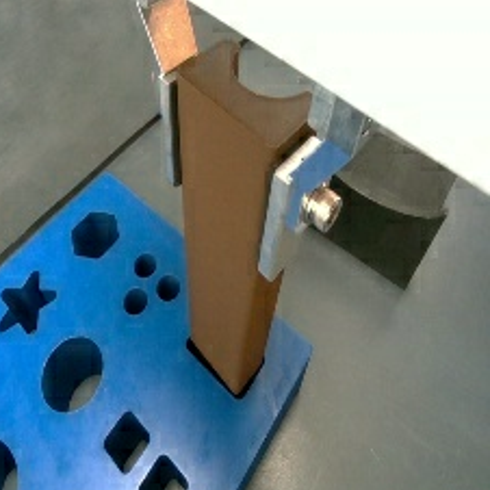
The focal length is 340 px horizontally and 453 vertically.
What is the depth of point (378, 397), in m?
0.270
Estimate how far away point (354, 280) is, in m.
0.322
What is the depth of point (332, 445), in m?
0.256
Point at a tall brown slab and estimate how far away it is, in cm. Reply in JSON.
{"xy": [235, 139], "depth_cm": 11.7}
